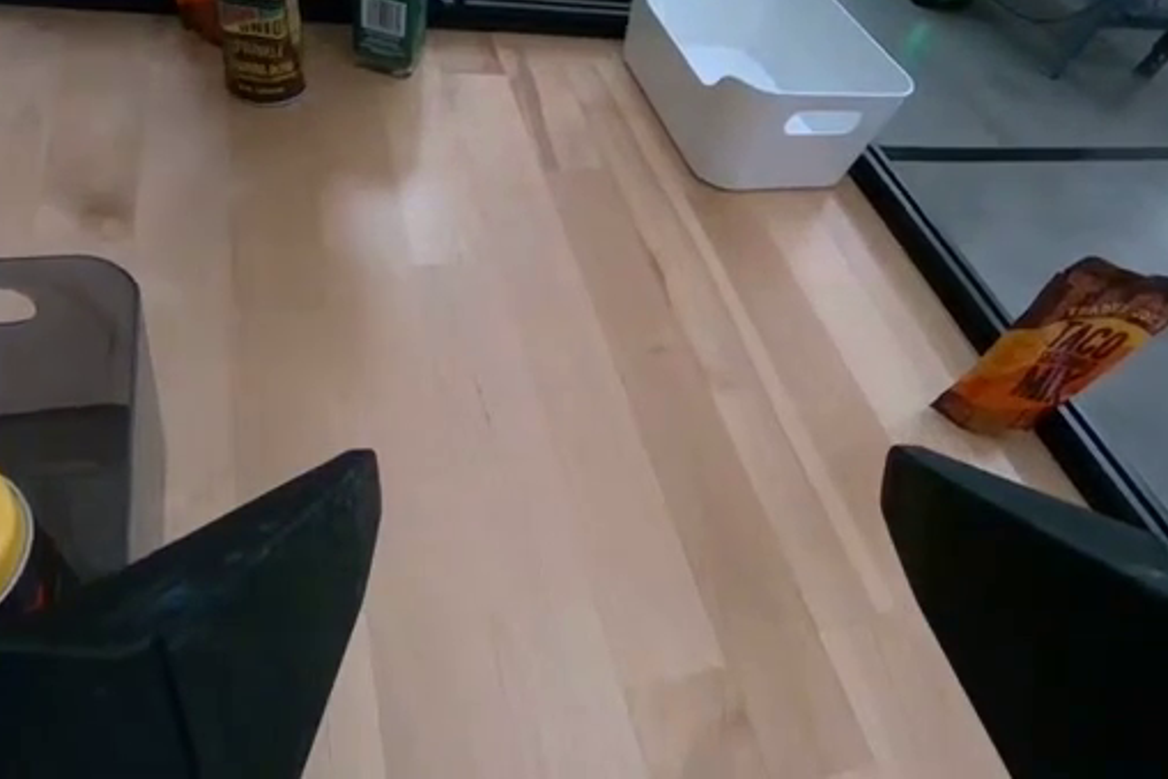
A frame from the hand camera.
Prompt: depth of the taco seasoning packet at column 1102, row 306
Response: 350 mm

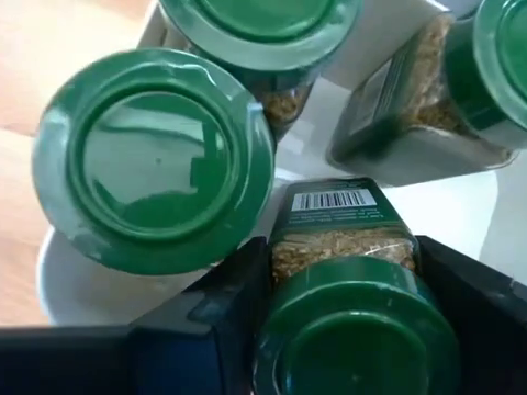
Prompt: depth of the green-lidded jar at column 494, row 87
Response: 86 mm

